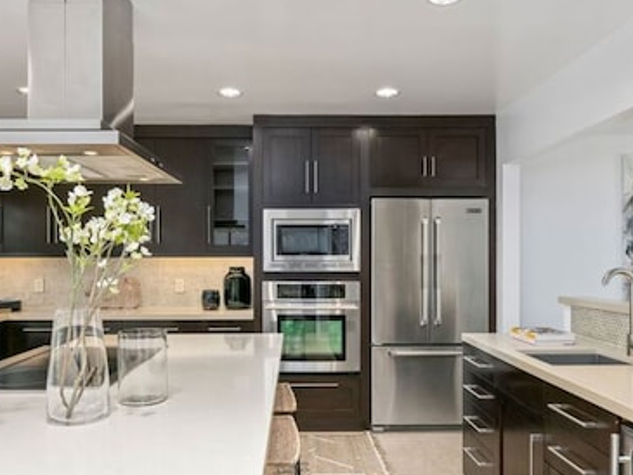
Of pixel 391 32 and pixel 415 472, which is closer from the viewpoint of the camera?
pixel 391 32

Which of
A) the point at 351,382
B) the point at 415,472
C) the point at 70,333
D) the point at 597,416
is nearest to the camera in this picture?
the point at 70,333

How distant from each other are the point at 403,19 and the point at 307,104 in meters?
1.52

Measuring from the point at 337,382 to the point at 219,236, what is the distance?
150cm

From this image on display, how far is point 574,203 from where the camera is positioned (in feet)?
16.1

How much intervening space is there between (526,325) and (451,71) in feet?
9.02

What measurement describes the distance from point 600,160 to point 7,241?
15.8 ft

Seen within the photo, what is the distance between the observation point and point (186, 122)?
4.57 metres

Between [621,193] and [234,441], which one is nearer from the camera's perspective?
[234,441]

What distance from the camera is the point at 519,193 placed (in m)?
4.47

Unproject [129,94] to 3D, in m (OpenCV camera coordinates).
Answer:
(-0.79, -0.60, 2.42)

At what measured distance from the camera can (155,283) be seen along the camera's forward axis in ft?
15.8

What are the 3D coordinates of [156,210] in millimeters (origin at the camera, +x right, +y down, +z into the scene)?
(-1316, -215, 4658)

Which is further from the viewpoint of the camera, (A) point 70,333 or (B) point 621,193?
(B) point 621,193

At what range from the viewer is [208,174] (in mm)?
4659

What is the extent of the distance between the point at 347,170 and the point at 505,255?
1.35 metres

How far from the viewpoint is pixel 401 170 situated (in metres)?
4.51

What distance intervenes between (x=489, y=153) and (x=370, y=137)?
0.93 m

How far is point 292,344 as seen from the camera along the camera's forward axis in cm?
437

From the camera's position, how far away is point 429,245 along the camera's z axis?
4.43 metres

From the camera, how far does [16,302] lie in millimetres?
4452

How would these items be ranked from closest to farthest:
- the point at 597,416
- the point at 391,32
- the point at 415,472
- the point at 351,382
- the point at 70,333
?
the point at 70,333
the point at 597,416
the point at 391,32
the point at 415,472
the point at 351,382

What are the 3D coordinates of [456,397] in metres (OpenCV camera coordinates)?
(1.07, 1.23, 4.40)
